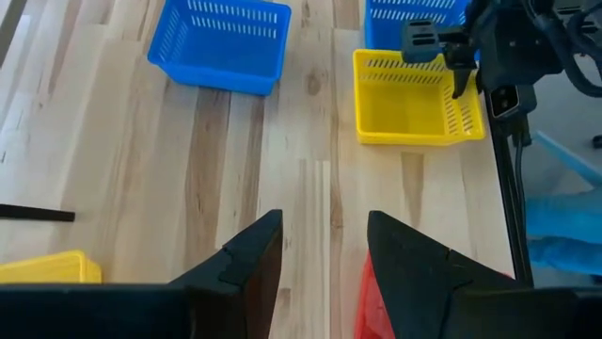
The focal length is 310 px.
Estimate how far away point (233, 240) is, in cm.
7.9
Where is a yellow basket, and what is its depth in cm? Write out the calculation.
Position in the image: (408, 112)
Opposite edges: (356, 97), (478, 97)
Span in pixels = 478 - 356 = 122 px
Actual span ≈ 15.2 cm
Distance = focal length * actual span / span in pixels = 310 * 15.2 / 122 = 38.6 cm
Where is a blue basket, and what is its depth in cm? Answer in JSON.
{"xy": [218, 46], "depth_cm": 42.7}
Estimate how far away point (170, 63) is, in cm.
35.3
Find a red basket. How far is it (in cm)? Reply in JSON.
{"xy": [372, 323], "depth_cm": 33.7}
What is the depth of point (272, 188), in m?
0.378
